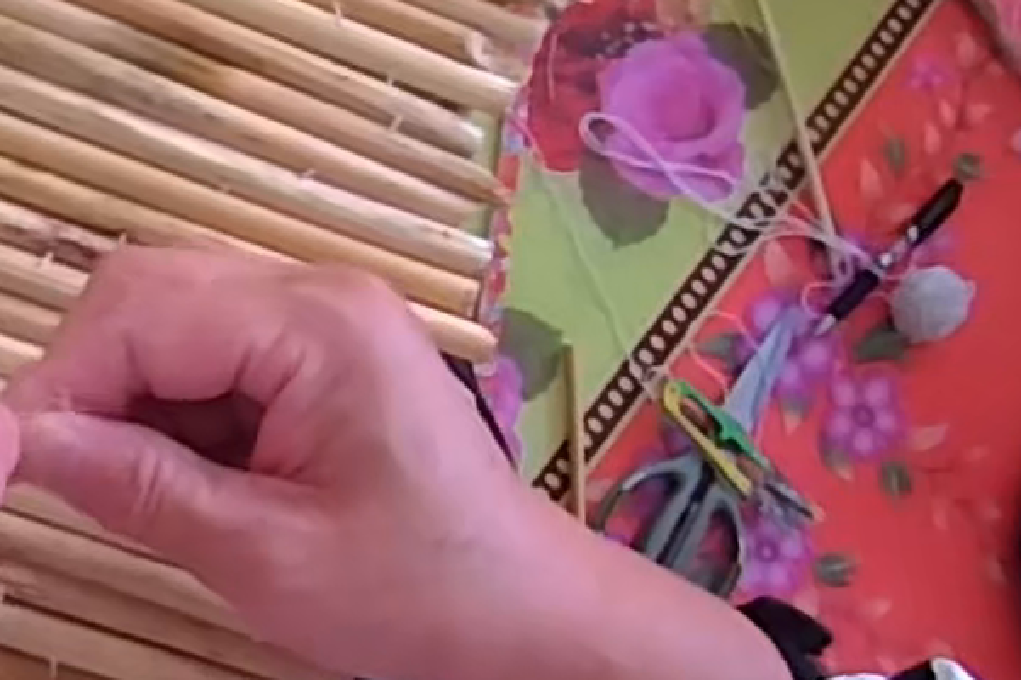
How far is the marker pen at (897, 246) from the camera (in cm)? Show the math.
Edge pixels: (821, 322), (964, 184)
Physical size across the line of sight ≈ 12.3 cm
Size in the image = sqrt((964 - 821)^2 + (322 - 184)^2) = 199 px
Focal length ≈ 1330 px
Depth = focal length * physical size / size in the image = 1330 * 12.3 / 199 = 82.2 cm
